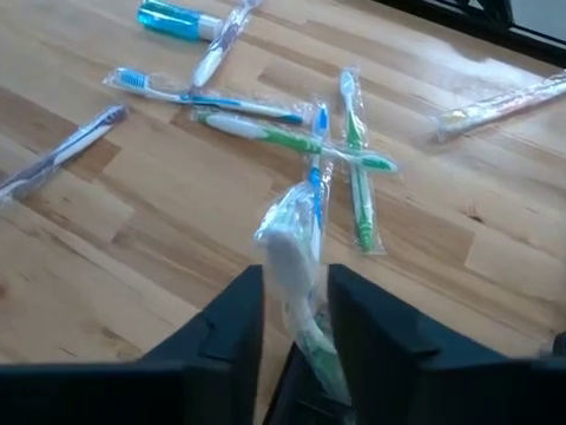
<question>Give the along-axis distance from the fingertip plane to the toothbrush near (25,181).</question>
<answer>21.5 cm</answer>
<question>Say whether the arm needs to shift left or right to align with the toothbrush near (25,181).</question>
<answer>Left</answer>
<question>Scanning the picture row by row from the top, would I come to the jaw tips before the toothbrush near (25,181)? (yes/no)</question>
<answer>No</answer>
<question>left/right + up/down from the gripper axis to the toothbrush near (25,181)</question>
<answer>Left 21.6 cm and down 3.3 cm</answer>
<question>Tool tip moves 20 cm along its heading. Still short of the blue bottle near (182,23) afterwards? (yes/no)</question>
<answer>Yes</answer>
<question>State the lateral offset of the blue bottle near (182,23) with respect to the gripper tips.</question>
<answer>Left 10.0 cm</answer>
